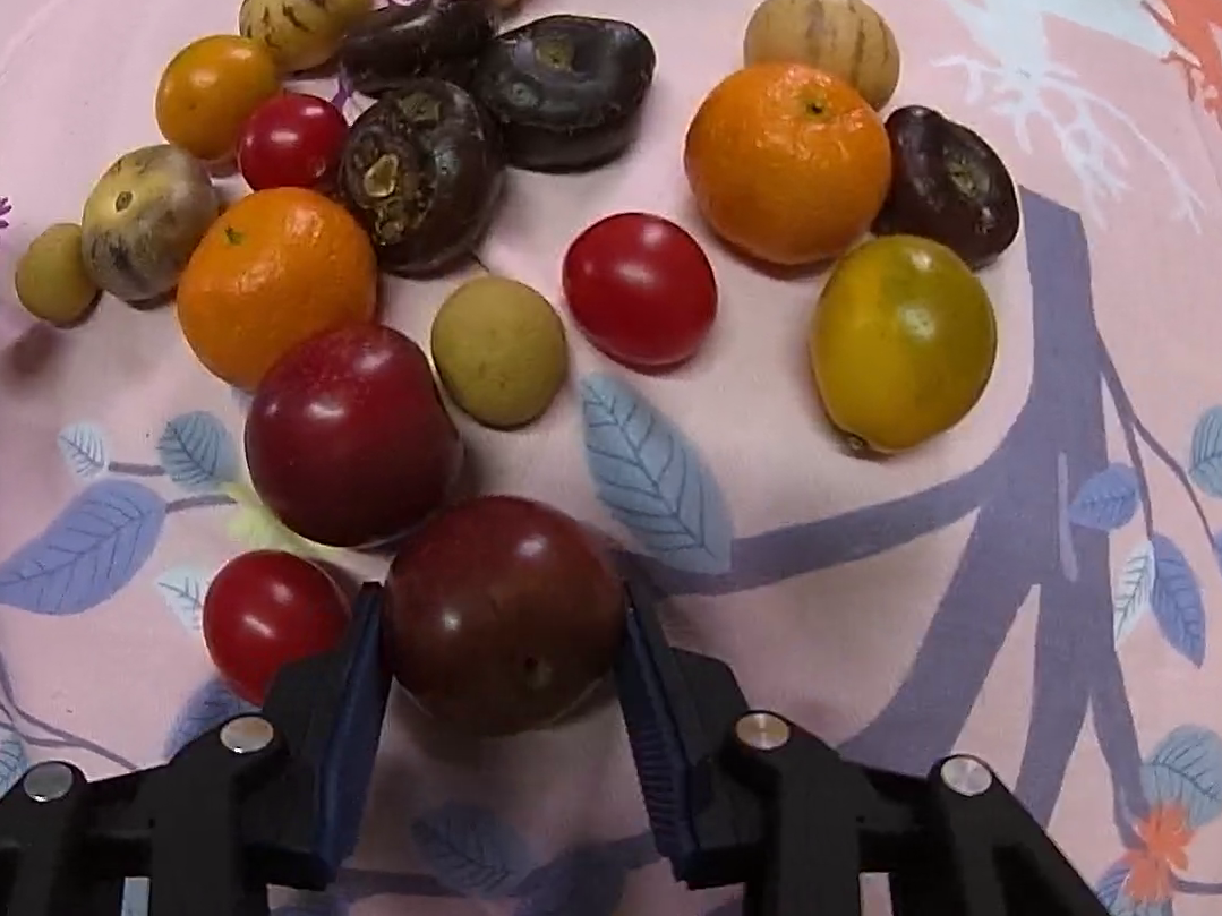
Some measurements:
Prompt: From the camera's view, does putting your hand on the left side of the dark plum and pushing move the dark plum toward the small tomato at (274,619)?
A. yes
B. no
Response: B

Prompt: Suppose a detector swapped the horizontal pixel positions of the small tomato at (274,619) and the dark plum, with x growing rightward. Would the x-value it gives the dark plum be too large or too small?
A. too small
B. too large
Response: A

